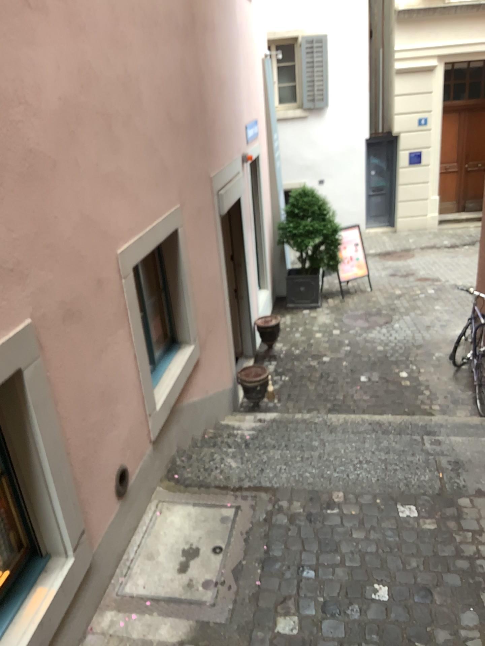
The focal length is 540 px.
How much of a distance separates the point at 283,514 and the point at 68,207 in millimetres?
2029

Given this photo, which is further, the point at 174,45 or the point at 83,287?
the point at 174,45

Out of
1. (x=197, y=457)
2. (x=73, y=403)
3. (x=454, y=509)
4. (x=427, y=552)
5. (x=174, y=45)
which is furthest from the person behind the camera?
(x=174, y=45)

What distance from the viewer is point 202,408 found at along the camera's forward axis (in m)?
4.68

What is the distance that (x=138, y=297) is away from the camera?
3.27 meters

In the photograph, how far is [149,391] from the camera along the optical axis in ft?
11.0

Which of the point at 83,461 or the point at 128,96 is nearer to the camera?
the point at 83,461

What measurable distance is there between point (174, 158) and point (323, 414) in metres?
2.57

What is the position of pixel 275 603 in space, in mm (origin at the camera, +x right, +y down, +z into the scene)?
(160, 1351, 2553)

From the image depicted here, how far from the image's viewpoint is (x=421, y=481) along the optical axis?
327 centimetres

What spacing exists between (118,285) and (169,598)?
62.9 inches

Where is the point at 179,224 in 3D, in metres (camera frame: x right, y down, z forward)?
(-0.45, -0.66, 3.92)

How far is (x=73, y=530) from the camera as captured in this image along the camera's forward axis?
237 cm

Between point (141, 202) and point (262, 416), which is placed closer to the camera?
point (141, 202)

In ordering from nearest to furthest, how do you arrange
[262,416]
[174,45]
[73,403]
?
[73,403] < [174,45] < [262,416]

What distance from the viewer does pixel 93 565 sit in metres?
2.53

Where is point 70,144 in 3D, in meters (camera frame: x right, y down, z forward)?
(-0.76, -0.76, 2.41)

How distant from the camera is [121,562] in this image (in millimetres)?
2863

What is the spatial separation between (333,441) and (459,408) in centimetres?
149

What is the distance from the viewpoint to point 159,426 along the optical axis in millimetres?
3729

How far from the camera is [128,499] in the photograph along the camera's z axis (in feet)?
10.1

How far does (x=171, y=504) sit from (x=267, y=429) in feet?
4.52

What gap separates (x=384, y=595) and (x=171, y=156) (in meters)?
3.01
